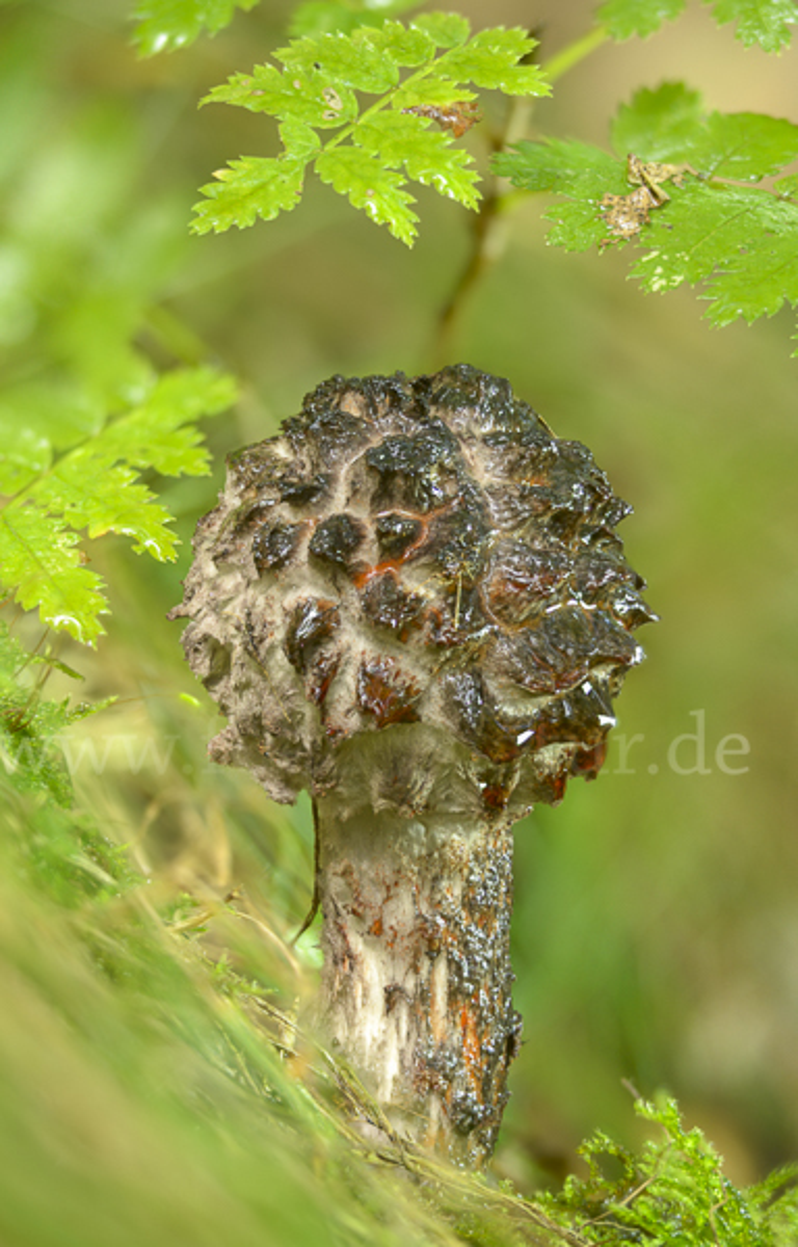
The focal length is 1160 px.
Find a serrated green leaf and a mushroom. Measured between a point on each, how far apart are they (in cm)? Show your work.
Serrated green leaf: pixel (289, 96), depth ≈ 17.0 cm
Mushroom: pixel (416, 701), depth ≈ 15.7 cm
Gap in the image plane ≈ 9.0 cm
Depth gap = 17.0 - 15.7 = 1.3 cm
Distance = √(gap in the image plane² + depth gap²) = √(9.0² + 1.3²) = 9.1 cm
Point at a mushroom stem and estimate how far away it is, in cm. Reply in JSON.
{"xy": [422, 969], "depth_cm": 17.6}
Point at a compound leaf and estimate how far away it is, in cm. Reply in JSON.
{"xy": [377, 127], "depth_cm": 16.9}
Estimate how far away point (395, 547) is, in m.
0.158
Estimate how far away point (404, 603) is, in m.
0.156
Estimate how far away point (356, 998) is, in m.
0.180
